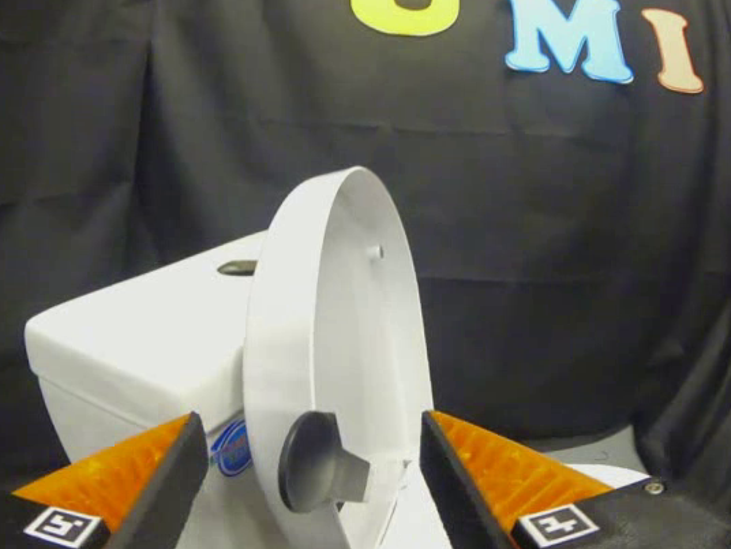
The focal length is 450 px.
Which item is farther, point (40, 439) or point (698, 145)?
point (698, 145)

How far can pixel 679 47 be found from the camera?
881 mm

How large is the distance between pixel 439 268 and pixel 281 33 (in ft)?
2.391

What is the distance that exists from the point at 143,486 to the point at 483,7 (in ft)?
3.903

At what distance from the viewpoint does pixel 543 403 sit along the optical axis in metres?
1.040

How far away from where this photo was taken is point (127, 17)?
30.57 inches

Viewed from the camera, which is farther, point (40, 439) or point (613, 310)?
point (613, 310)

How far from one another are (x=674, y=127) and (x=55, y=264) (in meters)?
1.523

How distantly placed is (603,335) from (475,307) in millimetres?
365

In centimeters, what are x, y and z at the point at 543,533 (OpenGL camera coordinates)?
(4.0, -6.5, -7.6)

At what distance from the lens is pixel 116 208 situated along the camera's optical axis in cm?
87.4

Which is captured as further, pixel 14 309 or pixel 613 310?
pixel 613 310

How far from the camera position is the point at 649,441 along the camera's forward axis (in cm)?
94.6

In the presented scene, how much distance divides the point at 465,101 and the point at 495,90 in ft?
0.272

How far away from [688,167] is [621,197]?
26.2 centimetres

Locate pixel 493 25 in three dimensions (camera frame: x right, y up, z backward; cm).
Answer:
(32.8, 67.9, -89.6)

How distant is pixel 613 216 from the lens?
37.70 inches

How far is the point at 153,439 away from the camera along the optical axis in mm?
132

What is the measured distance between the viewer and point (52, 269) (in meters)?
0.744

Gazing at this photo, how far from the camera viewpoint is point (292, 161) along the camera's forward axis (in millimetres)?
944

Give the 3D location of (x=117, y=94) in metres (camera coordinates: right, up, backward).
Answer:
(-0.554, 0.456, -0.817)
